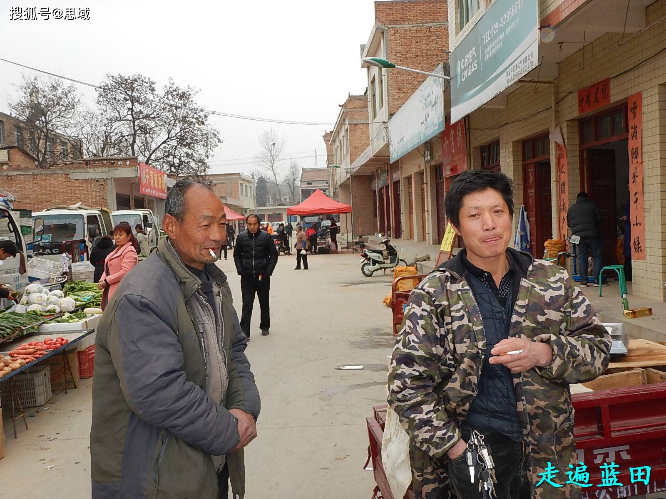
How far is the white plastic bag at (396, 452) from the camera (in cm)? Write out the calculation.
Opposite edges: (389, 405), (395, 498)
Physical size ≈ 39.9 cm
Apparent size = √((395 − 389)² + (498 − 405)²) = 93 px
Focal length ≈ 570 px
Distance from the camera = focal length × physical size / apparent size = 570 × 39.9 / 93 = 244.5 cm
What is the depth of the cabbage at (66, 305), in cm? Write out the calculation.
Opposite edges: (57, 305), (75, 305)
Physical size ≈ 25.9 cm
Apparent size = 75 − 57 = 18 px
Distance from the camera = focal length × physical size / apparent size = 570 × 25.9 / 18 = 820.2 cm
